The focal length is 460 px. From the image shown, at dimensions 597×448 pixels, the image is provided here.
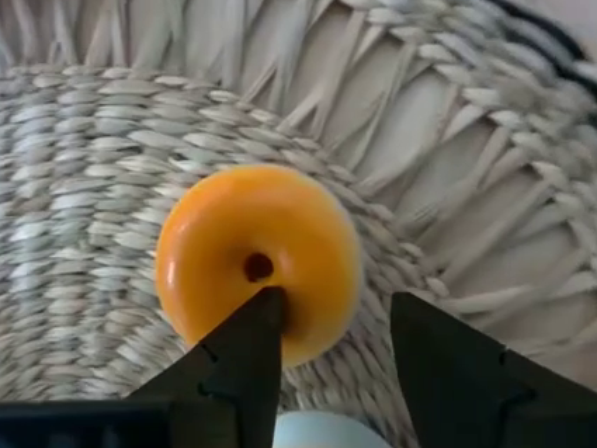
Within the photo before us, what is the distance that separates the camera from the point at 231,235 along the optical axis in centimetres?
10.7

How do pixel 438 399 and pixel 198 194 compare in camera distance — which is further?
pixel 198 194

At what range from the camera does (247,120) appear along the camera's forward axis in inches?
5.00

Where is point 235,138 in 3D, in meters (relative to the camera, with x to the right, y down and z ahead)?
(-0.018, -0.024, 0.128)

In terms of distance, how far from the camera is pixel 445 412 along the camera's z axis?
7.8cm

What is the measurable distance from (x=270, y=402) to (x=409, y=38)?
0.320 feet

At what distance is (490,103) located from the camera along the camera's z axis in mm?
121

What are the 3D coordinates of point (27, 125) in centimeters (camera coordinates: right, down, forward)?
(-8.0, -2.9, 13.5)

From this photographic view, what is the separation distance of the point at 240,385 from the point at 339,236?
0.05 metres

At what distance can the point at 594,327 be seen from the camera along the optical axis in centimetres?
12.1

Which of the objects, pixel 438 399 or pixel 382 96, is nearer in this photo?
pixel 438 399

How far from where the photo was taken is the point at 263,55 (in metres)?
0.13

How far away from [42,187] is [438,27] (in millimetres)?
122

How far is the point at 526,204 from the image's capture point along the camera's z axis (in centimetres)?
12.1

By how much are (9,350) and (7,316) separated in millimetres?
11

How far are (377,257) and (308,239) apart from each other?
2.8cm

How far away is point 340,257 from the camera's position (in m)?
0.11

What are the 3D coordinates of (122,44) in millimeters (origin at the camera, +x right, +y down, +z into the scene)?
(-50, -52, 131)

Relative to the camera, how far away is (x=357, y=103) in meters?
0.12

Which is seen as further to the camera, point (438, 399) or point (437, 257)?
point (437, 257)

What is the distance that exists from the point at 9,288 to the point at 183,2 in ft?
0.33
